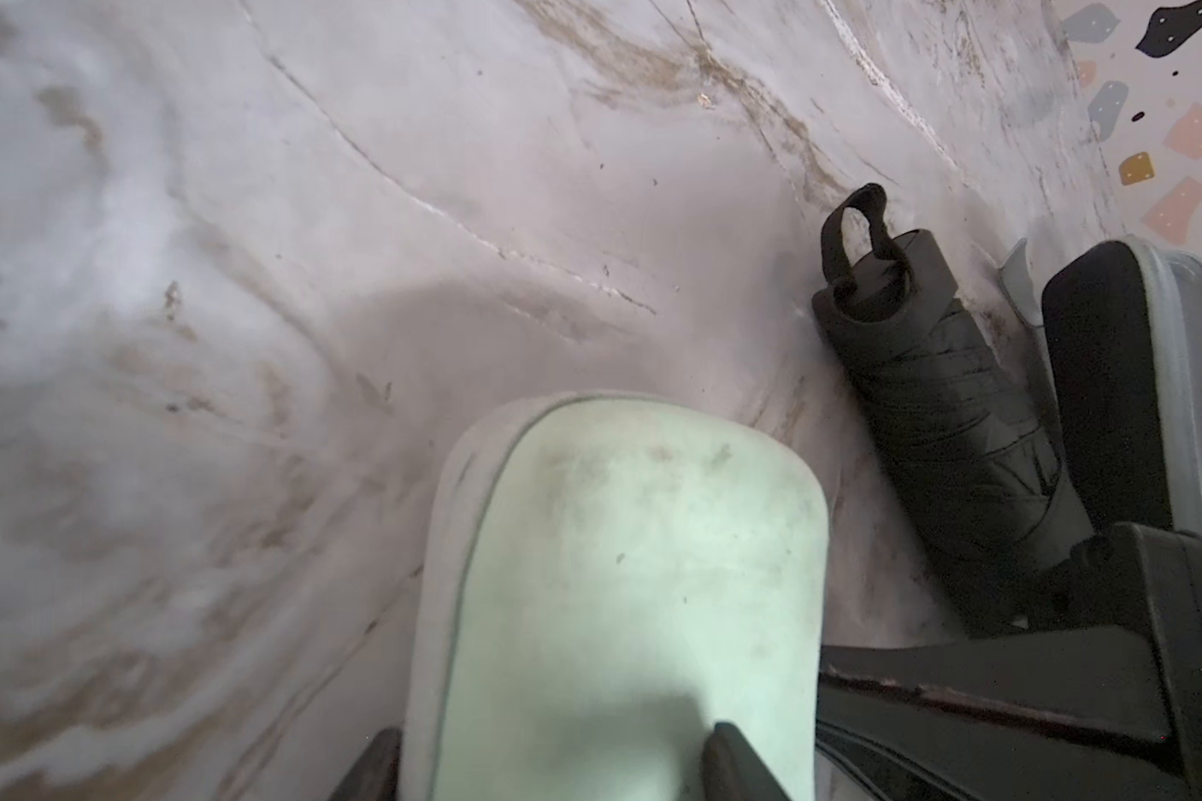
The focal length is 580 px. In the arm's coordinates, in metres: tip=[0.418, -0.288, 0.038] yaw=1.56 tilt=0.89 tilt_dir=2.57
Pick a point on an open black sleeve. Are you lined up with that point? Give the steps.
Open black sleeve: at (1140, 392)
Going straight down, the gripper lands at: (565, 754)
Error right in the picture ≈ 0.257 m
Error up in the picture ≈ 0.095 m
Picture right, in the arm's axes = (cos(yaw), sin(yaw)) = (cos(1.56), sin(1.56)) = (0.011, 1.000)
Picture up, in the arm's axes = (-sin(yaw), cos(yaw)) = (-1.000, 0.011)
Move = error right × picture right + error up × picture up = 0.257 × (0.011, 1.000) + 0.095 × (-1.000, 0.011) = (-0.092, 0.258) m
Target = tip + move = (0.418, -0.288) + (-0.092, 0.258) = (0.326, -0.030) m
Distance to move = √((-0.092)² + 0.258²) = 0.274 m
Lined up (within 0.02 m)? 0.274 ≥ 0.02, so no
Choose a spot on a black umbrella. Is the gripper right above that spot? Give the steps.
Black umbrella: at (934, 403)
Going straight down, the gripper lands at: (565, 754)
Error right in the picture ≈ 0.137 m
Error up in the picture ≈ 0.076 m
Picture right, in the arm's axes = (cos(yaw), sin(yaw)) = (cos(1.56), sin(1.56)) = (0.011, 1.000)
Picture up, in the arm's axes = (-sin(yaw), cos(yaw)) = (-1.000, 0.011)
Move = error right × picture right + error up × picture up = 0.137 × (0.011, 1.000) + 0.076 × (-1.000, 0.011) = (-0.074, 0.138) m
Target = tip + move = (0.418, -0.288) + (-0.074, 0.138) = (0.344, -0.150) m
Distance to move = √((-0.074)² + 0.138²) = 0.157 m
Lined up (within 0.02 m)? 0.157 ≥ 0.02, so no
